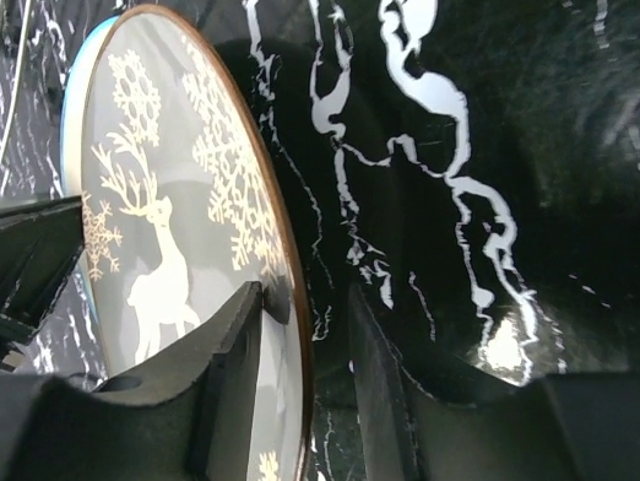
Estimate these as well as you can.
1. What's the distance to the grey reindeer plate at x=158, y=177 from the camera position?
Approximately 21.9 cm.
2. What's the distance to the spot at x=363, y=247 from the camera position?
Approximately 19.3 cm.
3. What's the distance to the spot at x=570, y=354 from the camera position?
Approximately 15.0 cm.
4. What's the distance to the spot at x=635, y=36 from the camera position?
Approximately 12.3 cm.
